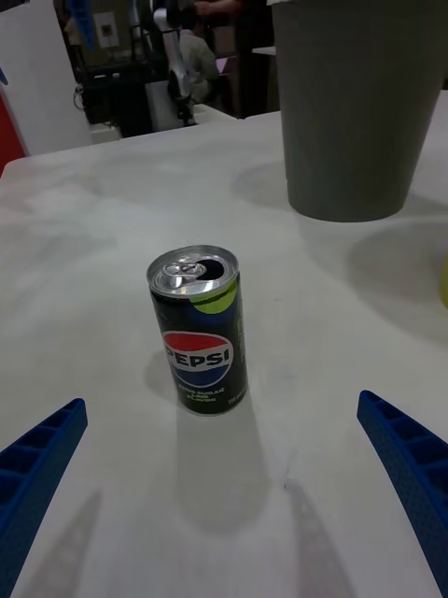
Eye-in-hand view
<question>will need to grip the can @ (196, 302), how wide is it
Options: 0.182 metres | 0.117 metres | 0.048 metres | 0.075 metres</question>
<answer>0.048 metres</answer>
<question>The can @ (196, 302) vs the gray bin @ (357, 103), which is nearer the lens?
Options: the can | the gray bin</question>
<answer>the can</answer>
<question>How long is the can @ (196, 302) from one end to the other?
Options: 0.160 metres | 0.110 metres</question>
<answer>0.110 metres</answer>
